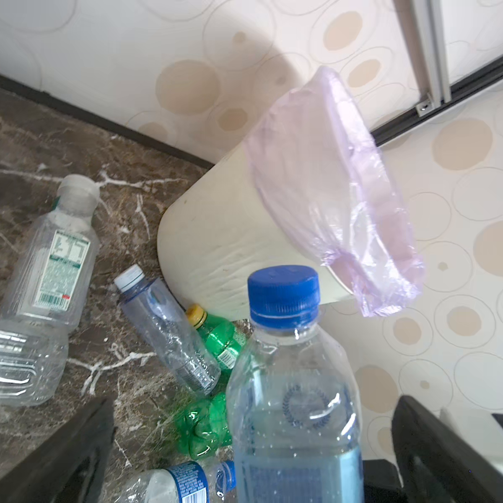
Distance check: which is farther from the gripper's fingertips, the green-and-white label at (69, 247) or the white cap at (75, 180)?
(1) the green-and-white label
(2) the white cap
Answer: (2)
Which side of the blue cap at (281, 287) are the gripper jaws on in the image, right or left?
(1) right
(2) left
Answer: (2)
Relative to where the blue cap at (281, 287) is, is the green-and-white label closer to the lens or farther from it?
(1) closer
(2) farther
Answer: (2)
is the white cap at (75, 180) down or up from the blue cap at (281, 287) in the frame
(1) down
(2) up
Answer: (2)
